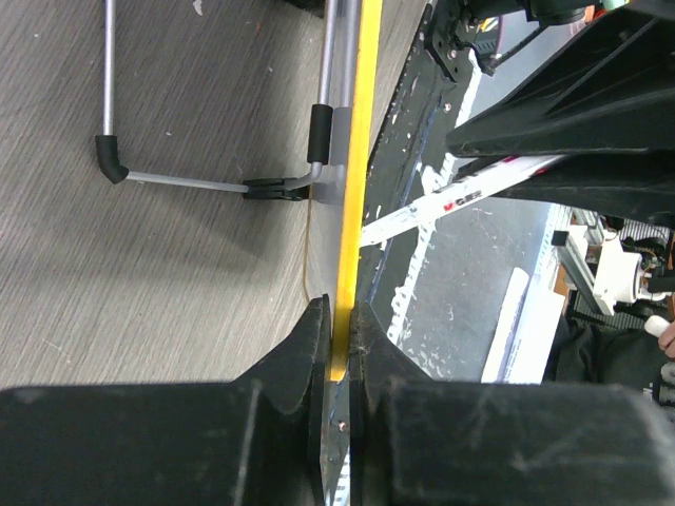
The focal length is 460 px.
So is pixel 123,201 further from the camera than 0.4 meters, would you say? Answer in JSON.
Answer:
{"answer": false}
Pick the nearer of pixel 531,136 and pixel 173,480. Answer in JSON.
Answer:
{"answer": "pixel 173,480"}
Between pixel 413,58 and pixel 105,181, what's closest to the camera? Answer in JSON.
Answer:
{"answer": "pixel 105,181"}
